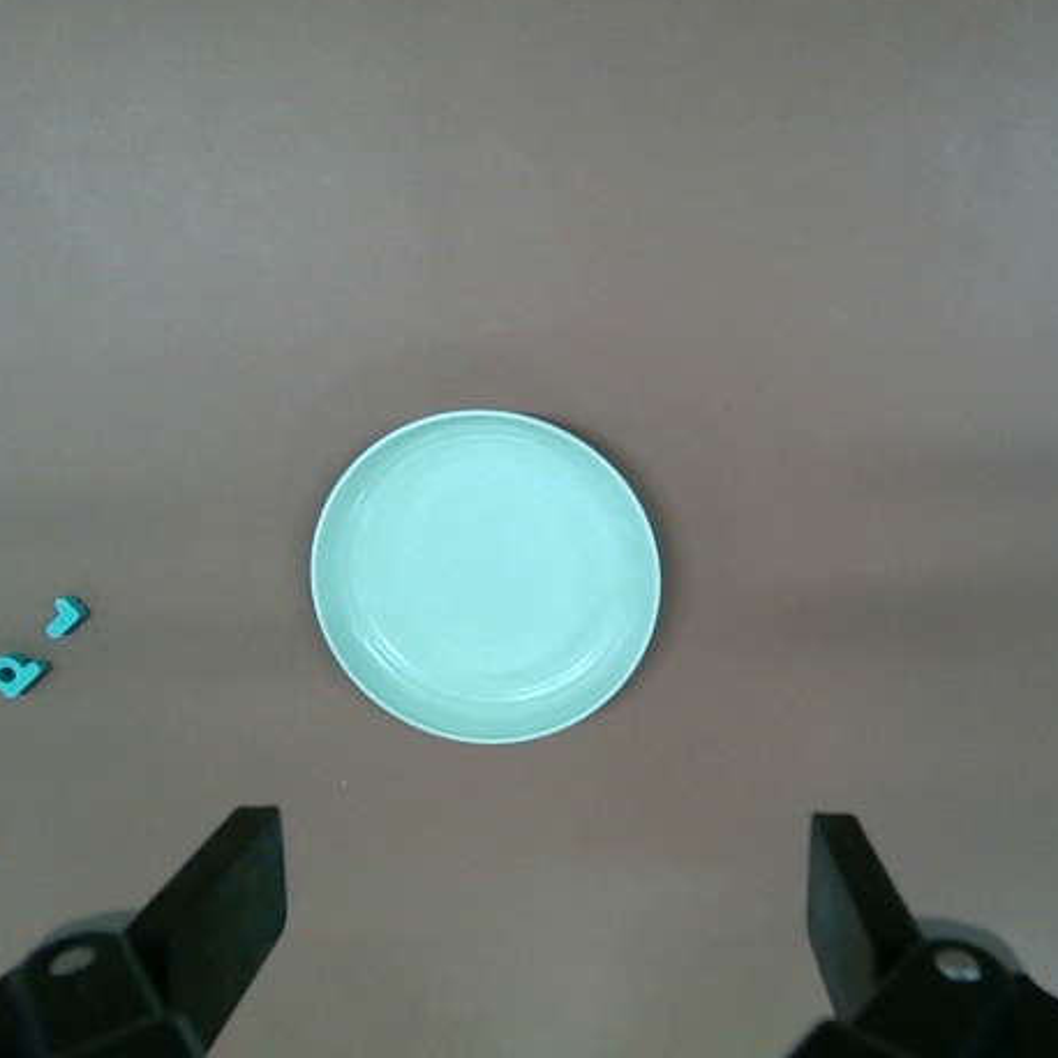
1. Is a green plate in the frame? Reply YES or NO.
YES
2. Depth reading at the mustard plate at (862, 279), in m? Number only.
No mustard plate visible
